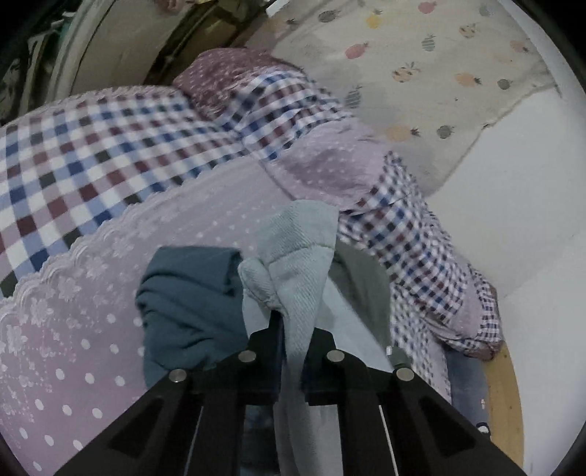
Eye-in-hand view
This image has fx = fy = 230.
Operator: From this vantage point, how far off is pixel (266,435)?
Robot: roughly 15.6 centimetres
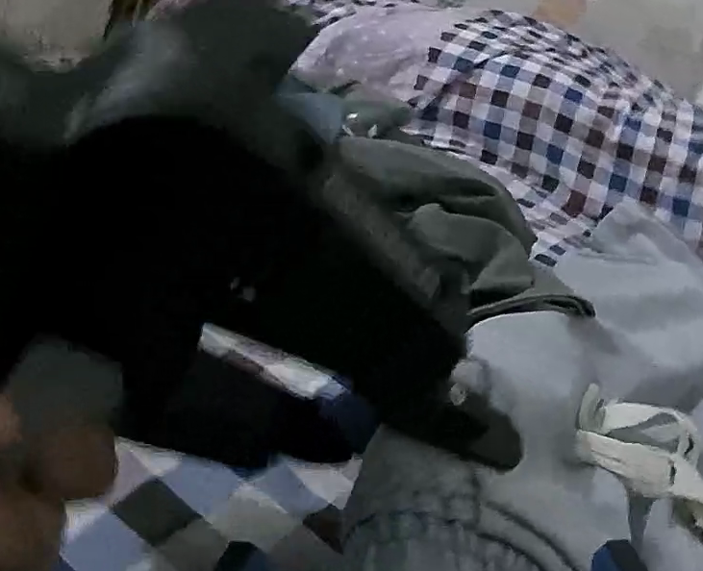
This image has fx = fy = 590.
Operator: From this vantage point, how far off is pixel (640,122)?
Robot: roughly 74.4 centimetres
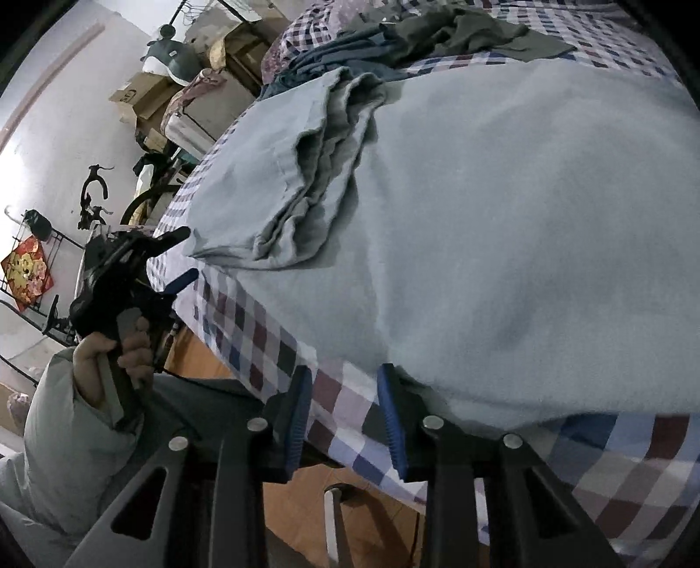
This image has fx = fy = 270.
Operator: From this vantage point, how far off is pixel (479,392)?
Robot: roughly 9.8 centimetres
